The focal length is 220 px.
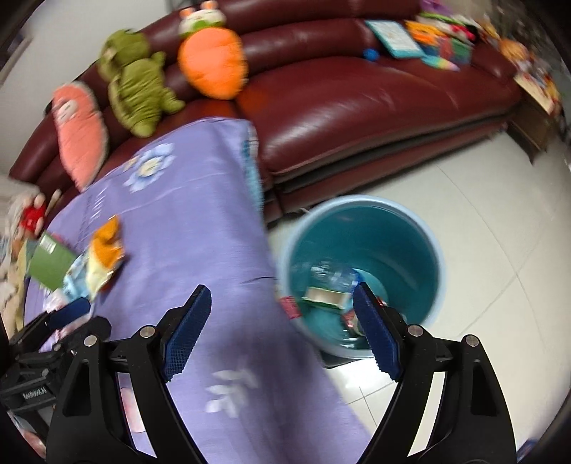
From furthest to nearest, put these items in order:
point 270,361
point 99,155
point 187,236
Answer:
point 99,155
point 187,236
point 270,361

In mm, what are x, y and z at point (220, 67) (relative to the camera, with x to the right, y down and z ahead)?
(-210, -559, 584)

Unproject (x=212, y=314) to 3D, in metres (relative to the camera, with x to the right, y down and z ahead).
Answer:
(-0.072, 0.087, 0.207)

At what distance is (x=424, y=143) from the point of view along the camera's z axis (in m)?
0.612

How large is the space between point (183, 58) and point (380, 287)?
0.963 metres

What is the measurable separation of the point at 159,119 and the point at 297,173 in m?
0.551

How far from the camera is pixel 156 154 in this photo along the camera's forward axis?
404 millimetres

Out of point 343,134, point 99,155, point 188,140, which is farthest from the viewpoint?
point 99,155

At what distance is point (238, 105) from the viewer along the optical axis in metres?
0.617

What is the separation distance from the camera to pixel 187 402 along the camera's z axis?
0.520ft

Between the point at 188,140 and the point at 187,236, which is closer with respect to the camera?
the point at 187,236

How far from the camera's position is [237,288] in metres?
0.219

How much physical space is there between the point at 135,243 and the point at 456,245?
92.6 centimetres

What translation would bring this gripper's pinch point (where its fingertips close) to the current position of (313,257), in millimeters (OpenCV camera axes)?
(50, 7, 221)

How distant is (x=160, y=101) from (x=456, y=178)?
1.263 m

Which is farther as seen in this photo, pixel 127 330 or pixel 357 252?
pixel 357 252

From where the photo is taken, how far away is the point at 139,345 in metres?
0.060

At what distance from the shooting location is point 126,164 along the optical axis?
428mm

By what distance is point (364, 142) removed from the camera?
0.512 m

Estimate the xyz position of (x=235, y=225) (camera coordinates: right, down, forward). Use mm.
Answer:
(-58, -6, 269)

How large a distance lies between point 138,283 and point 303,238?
0.238 m

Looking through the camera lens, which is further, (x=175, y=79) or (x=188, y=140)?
(x=175, y=79)

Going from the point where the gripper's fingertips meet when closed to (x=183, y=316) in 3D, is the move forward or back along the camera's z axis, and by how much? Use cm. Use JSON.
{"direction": "back", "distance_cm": 4.6}

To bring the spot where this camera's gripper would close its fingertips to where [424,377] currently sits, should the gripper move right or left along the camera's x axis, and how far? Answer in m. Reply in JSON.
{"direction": "right", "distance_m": 0.044}

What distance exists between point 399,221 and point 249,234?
220 millimetres

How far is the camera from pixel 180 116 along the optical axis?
625 millimetres

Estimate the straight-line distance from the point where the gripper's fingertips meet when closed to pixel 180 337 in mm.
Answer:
69
